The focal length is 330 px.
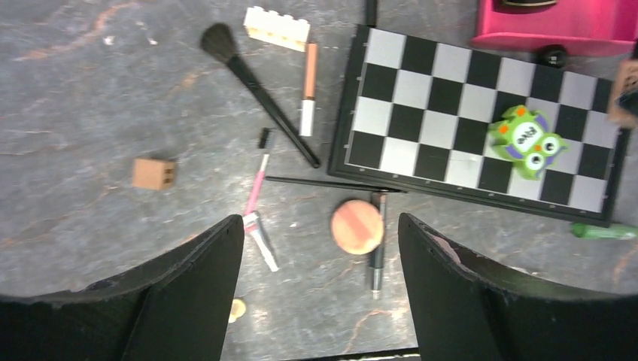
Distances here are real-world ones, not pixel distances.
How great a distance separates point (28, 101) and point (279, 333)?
0.382m

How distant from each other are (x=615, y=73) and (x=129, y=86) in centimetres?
56.6

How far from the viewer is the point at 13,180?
357 mm

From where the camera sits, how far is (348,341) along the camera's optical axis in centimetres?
38.4

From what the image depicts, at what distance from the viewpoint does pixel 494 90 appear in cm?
34.0

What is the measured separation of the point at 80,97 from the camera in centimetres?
35.6

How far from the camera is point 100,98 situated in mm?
357

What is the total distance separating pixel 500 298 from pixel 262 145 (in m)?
0.324

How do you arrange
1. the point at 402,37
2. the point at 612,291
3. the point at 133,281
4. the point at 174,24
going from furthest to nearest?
1. the point at 612,291
2. the point at 174,24
3. the point at 402,37
4. the point at 133,281

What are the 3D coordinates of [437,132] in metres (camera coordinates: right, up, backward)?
(0.119, 0.051, -0.340)

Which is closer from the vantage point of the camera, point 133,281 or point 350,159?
point 133,281

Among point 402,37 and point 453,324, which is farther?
point 402,37

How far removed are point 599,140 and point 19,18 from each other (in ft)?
2.102

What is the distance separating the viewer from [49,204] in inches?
14.17

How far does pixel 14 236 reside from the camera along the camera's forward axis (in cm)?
36.0

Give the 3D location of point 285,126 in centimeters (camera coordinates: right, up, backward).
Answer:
(-4.3, 6.0, -35.9)

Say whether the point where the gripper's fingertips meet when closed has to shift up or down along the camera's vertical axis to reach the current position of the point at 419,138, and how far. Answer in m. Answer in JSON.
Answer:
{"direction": "up", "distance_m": 0.063}

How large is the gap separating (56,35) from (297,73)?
0.869 ft

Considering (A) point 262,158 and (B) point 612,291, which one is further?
(B) point 612,291

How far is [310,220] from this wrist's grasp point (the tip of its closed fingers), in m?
0.228

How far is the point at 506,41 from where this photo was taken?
1.127ft

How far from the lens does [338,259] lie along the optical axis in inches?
14.92

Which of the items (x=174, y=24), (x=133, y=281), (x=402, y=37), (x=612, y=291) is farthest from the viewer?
(x=612, y=291)

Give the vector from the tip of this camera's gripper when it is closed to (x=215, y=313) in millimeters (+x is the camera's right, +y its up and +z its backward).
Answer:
(-34, -26, 41)

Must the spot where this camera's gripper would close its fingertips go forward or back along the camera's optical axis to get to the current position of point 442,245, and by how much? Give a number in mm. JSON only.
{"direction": "back", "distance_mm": 47}

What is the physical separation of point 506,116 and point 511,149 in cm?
3.6

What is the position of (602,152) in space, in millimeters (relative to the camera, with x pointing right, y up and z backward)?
(302, 32, -350)
